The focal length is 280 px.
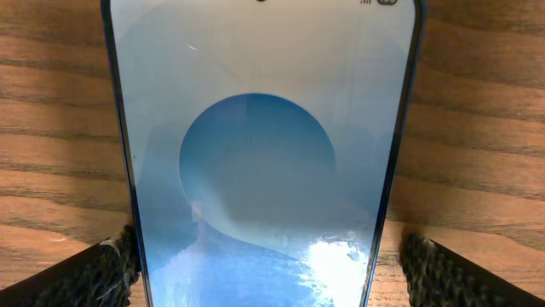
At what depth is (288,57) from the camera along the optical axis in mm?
66

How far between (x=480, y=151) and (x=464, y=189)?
0.01 metres

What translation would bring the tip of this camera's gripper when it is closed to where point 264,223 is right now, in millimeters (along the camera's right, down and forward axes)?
(-2, -13, -12)

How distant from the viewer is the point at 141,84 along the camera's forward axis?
6.9cm

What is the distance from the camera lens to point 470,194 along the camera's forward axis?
8.9 cm

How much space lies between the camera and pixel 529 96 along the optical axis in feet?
0.26

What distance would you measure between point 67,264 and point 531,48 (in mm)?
134

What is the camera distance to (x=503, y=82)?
7.6 centimetres

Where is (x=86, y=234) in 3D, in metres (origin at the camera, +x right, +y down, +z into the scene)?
(-0.066, 0.028, 0.095)

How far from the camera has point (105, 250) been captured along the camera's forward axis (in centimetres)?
7.9

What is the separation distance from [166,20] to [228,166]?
0.128ft

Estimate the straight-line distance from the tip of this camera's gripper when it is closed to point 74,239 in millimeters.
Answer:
69

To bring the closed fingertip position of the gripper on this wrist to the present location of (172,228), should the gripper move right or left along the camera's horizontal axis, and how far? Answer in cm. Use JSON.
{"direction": "left", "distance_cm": 3.1}

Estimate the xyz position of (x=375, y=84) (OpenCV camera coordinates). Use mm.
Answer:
(25, -17, 69)

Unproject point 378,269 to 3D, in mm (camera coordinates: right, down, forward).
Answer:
(37, 42, 99)

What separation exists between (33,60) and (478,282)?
0.424 ft

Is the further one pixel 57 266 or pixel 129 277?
pixel 129 277

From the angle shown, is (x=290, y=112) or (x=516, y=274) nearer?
(x=290, y=112)

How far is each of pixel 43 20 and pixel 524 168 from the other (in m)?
0.14

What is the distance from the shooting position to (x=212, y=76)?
0.223 feet

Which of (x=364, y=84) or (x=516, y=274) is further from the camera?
(x=516, y=274)

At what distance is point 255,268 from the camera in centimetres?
8.9

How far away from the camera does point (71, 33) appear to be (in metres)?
0.07

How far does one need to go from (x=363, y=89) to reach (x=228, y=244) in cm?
6.0
